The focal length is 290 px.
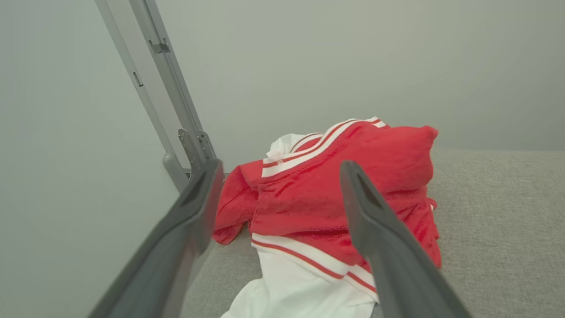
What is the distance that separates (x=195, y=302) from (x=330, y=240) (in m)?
0.144

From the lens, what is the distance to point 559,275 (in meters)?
0.212

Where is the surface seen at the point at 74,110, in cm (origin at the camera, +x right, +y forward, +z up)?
(-38.4, 51.7, 9.1)

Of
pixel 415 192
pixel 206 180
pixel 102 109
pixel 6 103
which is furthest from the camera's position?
pixel 102 109

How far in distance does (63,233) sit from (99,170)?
13.1 centimetres

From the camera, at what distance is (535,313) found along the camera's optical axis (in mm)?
196

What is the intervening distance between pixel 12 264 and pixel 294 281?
1.635ft

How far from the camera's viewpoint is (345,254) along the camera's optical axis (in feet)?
0.708

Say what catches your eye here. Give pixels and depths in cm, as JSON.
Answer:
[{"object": "crumpled red-and-white jersey garment", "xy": [332, 212], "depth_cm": 22.3}]

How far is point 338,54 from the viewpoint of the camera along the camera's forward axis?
0.607 metres

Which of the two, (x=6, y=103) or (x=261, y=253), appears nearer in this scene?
(x=261, y=253)

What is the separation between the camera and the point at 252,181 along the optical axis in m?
0.252

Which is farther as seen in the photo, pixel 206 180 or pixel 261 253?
pixel 261 253

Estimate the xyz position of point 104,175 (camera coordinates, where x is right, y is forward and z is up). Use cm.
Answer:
(-36.3, 57.8, -3.3)

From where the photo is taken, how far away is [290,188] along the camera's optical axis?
0.235 meters

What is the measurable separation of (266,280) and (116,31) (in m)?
0.612

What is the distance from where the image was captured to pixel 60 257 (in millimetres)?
508

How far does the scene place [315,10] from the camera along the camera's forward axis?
569mm
